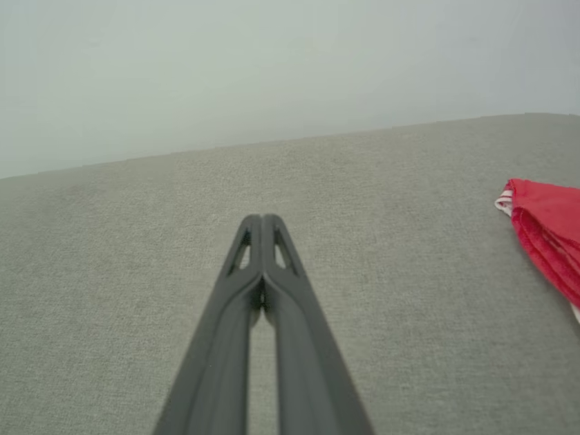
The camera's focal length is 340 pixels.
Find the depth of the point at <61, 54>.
Somewhere near 59 cm.
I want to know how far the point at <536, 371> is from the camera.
Approximately 21 cm.
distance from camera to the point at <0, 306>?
The camera is 30 cm from the point at <0, 306>.
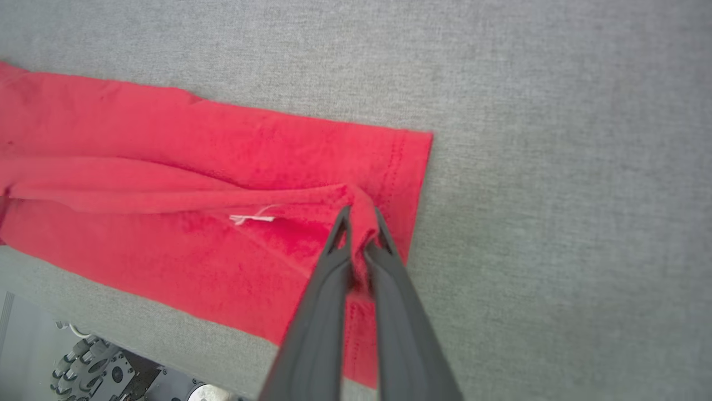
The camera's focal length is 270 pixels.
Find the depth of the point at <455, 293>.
Somewhere near 13 cm.
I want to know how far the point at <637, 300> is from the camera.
Approximately 12 cm.
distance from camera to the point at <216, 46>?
The camera is 18 cm from the point at <216, 46>.
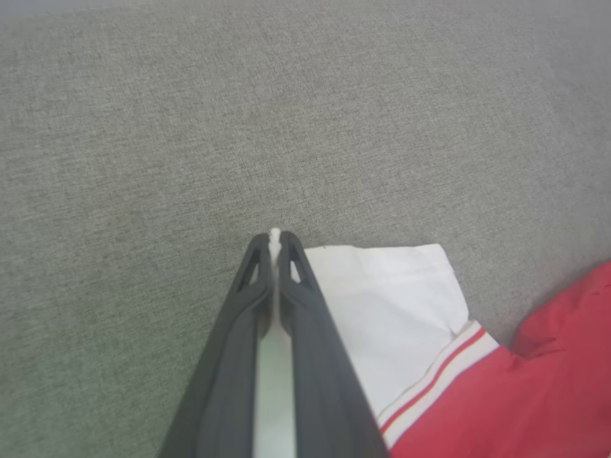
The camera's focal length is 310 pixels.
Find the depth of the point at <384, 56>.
Somewhere near 21 cm.
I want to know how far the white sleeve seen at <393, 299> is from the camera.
Approximately 17 cm.
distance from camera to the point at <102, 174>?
The camera is 14 cm from the point at <102, 174>.
